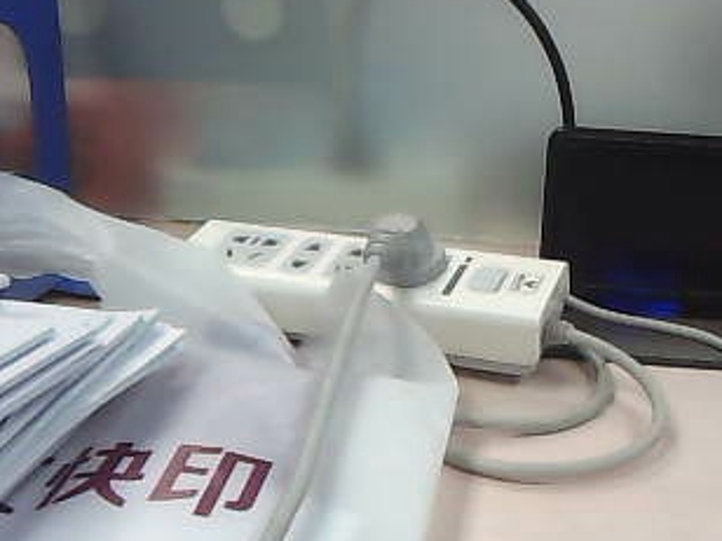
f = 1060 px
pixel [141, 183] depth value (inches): 26.8
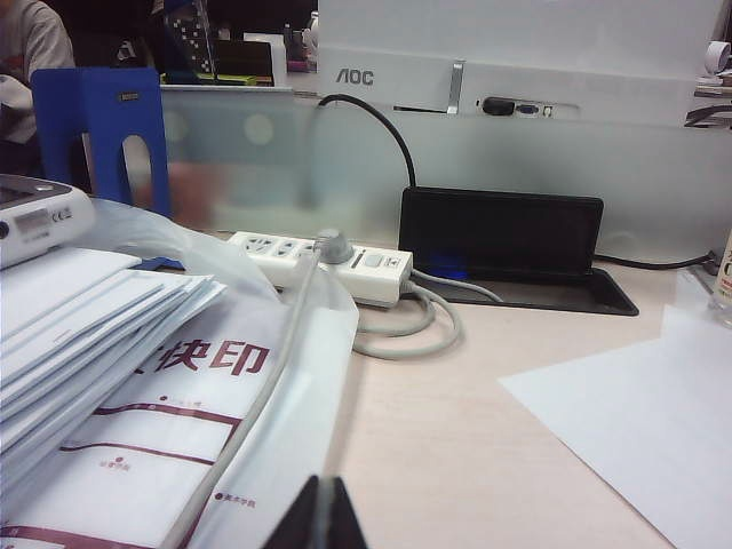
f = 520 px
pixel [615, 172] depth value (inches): 23.6
